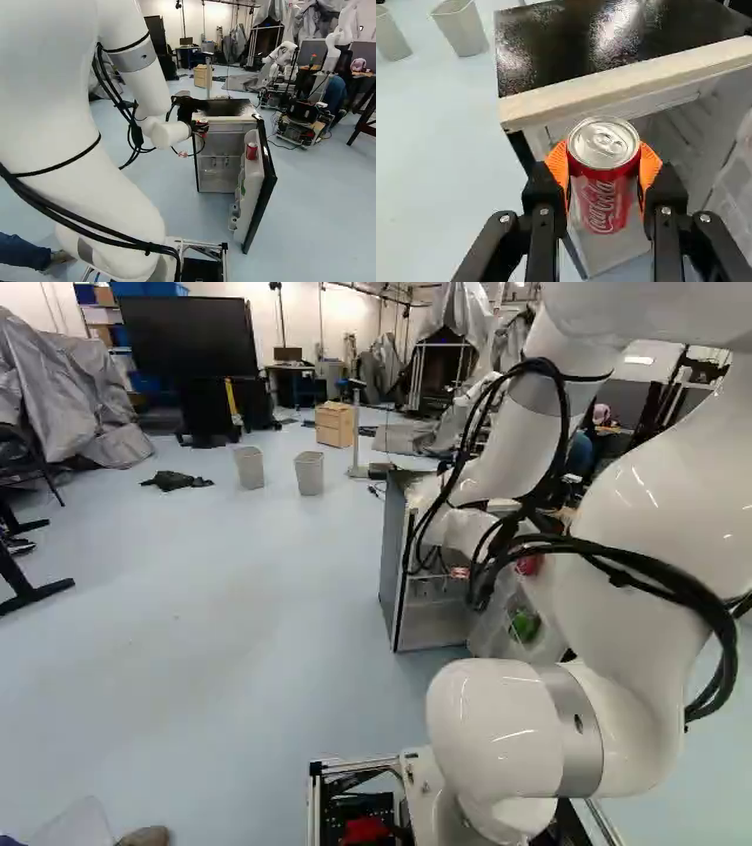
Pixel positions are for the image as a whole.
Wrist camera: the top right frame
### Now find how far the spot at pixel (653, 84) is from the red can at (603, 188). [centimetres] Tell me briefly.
Estimated: 19.8 centimetres.

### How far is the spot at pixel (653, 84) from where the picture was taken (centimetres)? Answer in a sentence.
Its depth is about 31.8 centimetres.

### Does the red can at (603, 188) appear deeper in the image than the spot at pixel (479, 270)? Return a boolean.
True

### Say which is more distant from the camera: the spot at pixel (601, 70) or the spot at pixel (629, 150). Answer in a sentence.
The farther one is the spot at pixel (601, 70).

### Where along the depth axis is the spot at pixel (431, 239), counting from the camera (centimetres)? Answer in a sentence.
That's 111.5 centimetres.

